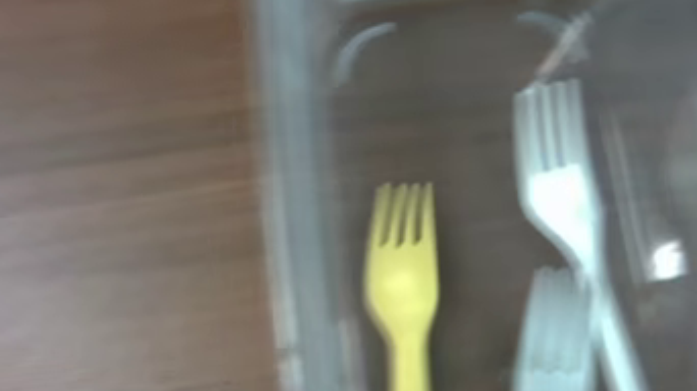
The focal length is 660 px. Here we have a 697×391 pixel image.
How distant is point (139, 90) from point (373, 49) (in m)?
0.090

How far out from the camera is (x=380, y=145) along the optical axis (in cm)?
25.8

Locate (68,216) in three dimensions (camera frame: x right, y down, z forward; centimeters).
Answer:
(-9.9, 0.8, 26.1)

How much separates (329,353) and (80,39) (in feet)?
0.504

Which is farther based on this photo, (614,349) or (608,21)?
(608,21)

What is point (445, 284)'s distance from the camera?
24.6 cm

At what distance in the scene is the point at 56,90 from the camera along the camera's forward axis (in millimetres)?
271

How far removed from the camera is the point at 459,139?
0.257 m

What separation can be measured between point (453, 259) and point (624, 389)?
8.0cm

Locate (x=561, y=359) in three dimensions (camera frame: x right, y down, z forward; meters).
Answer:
(0.079, 0.061, 0.236)

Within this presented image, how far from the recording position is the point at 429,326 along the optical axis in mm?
240

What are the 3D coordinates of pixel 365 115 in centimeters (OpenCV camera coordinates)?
(0.8, -3.1, 26.1)

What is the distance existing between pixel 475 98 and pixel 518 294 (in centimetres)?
7.9

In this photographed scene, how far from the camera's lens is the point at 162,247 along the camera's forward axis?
256 mm

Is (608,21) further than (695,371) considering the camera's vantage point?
Yes

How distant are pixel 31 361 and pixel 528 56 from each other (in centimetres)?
21.4

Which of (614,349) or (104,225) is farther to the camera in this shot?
(104,225)

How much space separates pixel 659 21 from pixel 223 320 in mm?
211

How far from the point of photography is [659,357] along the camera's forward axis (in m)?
0.234

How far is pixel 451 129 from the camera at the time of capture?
0.846ft

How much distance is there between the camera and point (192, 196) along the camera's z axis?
0.851 ft
